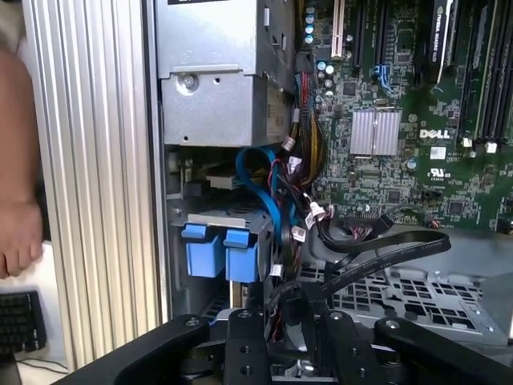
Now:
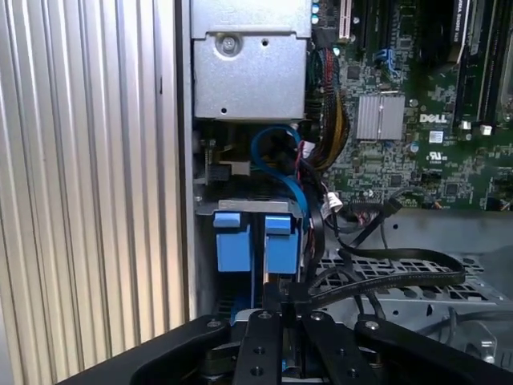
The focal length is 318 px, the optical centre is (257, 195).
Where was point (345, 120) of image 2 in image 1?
[320, 139]
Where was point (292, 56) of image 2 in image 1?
[240, 91]
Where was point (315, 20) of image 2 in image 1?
[310, 40]
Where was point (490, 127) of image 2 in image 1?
[495, 145]
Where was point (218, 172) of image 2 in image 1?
[192, 189]
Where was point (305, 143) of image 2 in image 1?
[294, 159]
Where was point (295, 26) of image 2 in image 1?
[242, 65]
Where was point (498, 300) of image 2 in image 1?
[487, 330]
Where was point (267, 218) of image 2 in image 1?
[228, 232]
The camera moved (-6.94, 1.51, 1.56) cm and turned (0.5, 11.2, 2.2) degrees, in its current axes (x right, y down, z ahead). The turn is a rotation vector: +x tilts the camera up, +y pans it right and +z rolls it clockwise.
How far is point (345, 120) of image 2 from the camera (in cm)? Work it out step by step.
In image 1: (320, 139)
Lens distortion: small
Without the rotation = (320, 139) rotated by (-0.5, -11.2, -2.2) degrees = (255, 142)
Disparity in x = 255 - 345 = -90 px
Pixels from centre = 255 - 257 = -2 px
Depth = (focal length * move right - pixels from centre * move ahead) / disparity = (318 * (-6.94) - (-2) * 1.56) / (-90) = (-2206.92 - (-3.12)) / (-90) = -2203.8 / (-90) = 24.5 cm
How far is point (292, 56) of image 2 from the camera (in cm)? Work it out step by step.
In image 1: (240, 91)
Lens distortion: small
Without the rotation = (240, 91) rotated by (-0.5, -11.2, -2.2) degrees = (172, 93)
Disparity in x = 172 - 292 = -120 px
Pixels from centre = 172 - 257 = -85 px
Depth = (focal length * move right - pixels from centre * move ahead) / disparity = (318 * (-6.94) - (-85) * 1.56) / (-120) = (-2206.92 - (-132.6)) / (-120) = -2074.32 / (-120) = 17.3 cm
